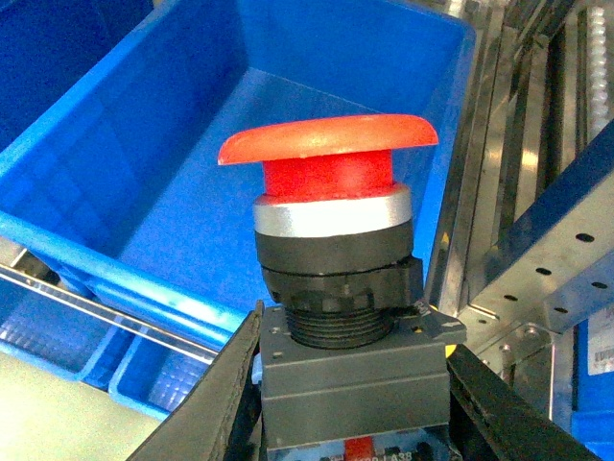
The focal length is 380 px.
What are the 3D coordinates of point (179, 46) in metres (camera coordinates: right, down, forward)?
(-0.145, -0.215, 0.432)

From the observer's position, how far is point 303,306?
7.0 cm

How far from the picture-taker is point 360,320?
0.070m

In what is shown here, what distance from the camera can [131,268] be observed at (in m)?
0.258

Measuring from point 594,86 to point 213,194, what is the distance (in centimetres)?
65.1

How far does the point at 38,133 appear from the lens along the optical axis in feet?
0.969

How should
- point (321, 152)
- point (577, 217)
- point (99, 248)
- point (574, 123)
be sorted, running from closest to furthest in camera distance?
point (321, 152), point (577, 217), point (99, 248), point (574, 123)

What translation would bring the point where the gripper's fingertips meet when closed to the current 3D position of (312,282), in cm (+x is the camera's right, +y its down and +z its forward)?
(-0.7, -1.4, -3.2)

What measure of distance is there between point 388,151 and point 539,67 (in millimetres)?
881

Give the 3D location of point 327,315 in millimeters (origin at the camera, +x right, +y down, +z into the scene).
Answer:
(4, 15, 70)

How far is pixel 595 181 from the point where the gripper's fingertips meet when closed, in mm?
253

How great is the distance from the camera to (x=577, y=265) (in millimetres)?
312

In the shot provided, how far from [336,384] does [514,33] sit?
99.2 centimetres

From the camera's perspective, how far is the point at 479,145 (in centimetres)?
59.6

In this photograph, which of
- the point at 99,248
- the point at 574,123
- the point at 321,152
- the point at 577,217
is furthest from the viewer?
the point at 574,123

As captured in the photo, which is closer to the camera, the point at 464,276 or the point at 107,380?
the point at 464,276

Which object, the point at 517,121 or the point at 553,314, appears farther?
the point at 517,121

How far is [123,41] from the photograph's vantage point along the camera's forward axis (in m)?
0.358

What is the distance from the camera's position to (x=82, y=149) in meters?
0.339

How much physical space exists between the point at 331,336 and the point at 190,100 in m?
0.493

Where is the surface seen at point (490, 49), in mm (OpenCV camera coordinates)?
(369, -374, 762)

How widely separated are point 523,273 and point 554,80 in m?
0.575

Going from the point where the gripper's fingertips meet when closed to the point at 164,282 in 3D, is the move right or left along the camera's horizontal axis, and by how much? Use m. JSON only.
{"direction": "left", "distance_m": 0.103}

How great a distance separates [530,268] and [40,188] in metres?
0.419

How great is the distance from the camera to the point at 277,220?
2.75 inches

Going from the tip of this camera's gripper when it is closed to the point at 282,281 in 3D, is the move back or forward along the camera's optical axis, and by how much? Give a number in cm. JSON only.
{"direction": "back", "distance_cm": 2.8}

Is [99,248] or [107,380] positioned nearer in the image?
[99,248]
